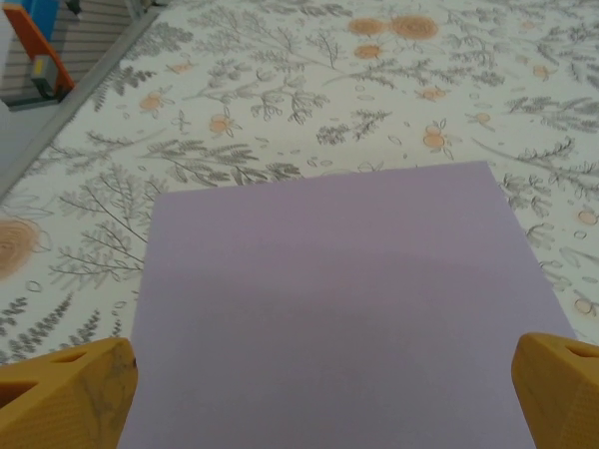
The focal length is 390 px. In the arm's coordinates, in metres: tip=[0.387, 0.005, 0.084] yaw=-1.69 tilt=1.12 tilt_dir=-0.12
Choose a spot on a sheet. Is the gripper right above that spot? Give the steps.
Sheet: at (258, 82)
Where the gripper would land: (323, 422)
Gap right in the image ≈ -0.046 m
Gap up in the image ≈ 0.224 m
Image right, in the arm's axes = (cos(yaw), sin(yaw)) = (cos(-1.69), sin(-1.69)) = (-0.119, -0.993)
Image up, in the arm's axes = (-sin(yaw), cos(yaw)) = (0.993, -0.119)
Move = gap right × image right + gap up × image up = -0.046 × (-0.119, -0.993) + 0.224 × (0.993, -0.119) = (0.228, 0.019) m
New position = tip + move = (0.387, 0.005) + (0.228, 0.019) = (0.615, 0.024) m
Length of the move = √(0.228² + 0.019²) = 0.229 m
Lined up (within 0.02 m)? 0.229 ≥ 0.02, so no
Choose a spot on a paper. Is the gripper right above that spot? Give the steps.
Paper: at (349, 311)
Where the gripper would land: (323, 422)
Gap right in the image ≈ 0.013 m
Gap up in the image ≈ 0.046 m
Image right, in the arm's axes = (cos(yaw), sin(yaw)) = (cos(-1.69), sin(-1.69)) = (-0.119, -0.993)
Image up, in the arm's axes = (-sin(yaw), cos(yaw)) = (0.993, -0.119)
Move = gap right × image right + gap up × image up = 0.013 × (-0.119, -0.993) + 0.046 × (0.993, -0.119) = (0.044, -0.018) m
New position = tip + move = (0.387, 0.005) + (0.044, -0.018) = (0.431, -0.013) m
Length of the move = √(0.044² + (-0.018)²) = 0.048 m
Lined up (within 0.02 m)? 0.048 ≥ 0.02, so no
